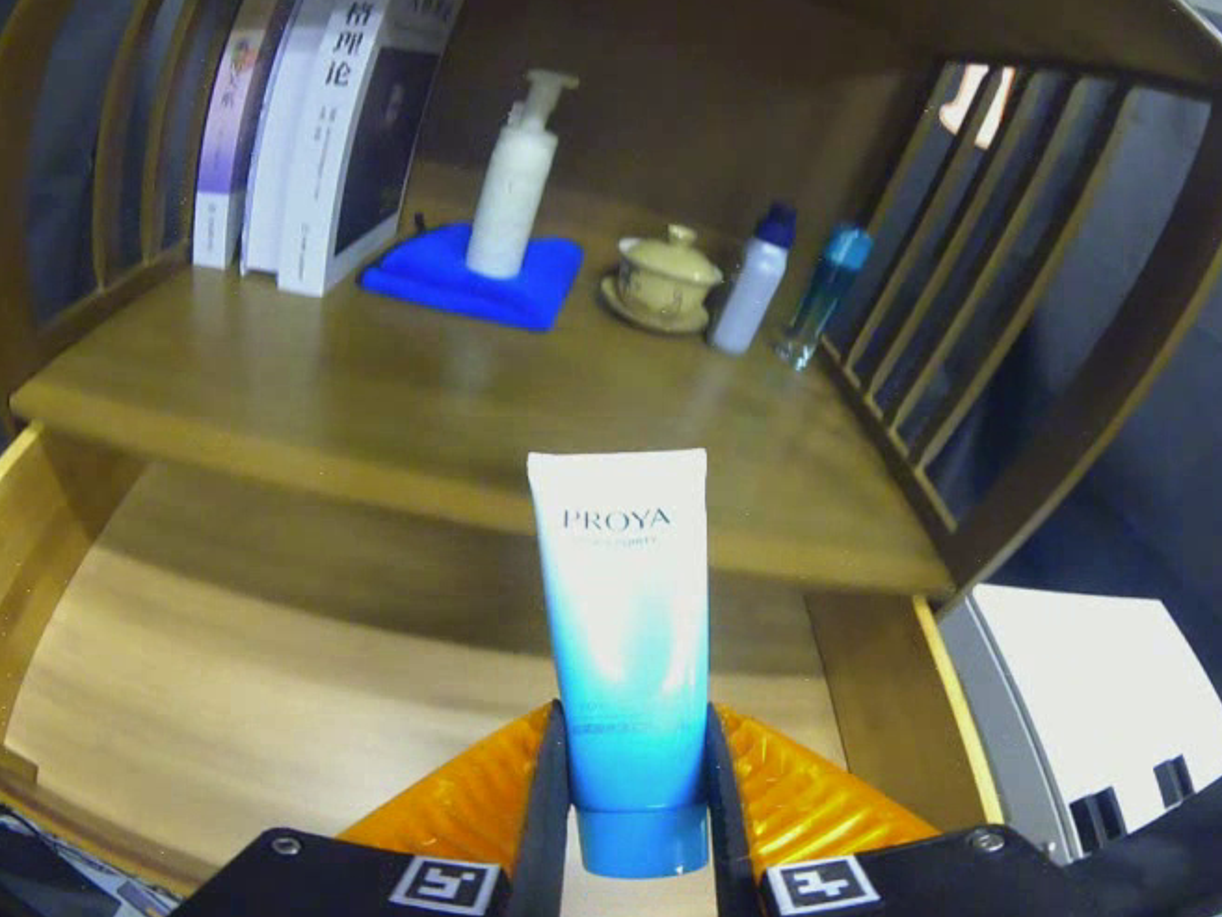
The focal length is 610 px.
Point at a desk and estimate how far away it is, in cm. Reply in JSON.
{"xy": [397, 406], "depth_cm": 29.2}
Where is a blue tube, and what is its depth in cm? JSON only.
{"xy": [625, 635], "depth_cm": 12.4}
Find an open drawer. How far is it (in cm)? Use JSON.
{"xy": [209, 691], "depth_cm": 23.7}
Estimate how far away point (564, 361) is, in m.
0.376
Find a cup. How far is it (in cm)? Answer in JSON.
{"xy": [666, 279], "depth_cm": 41.0}
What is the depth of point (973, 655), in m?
0.456
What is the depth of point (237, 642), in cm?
26.6
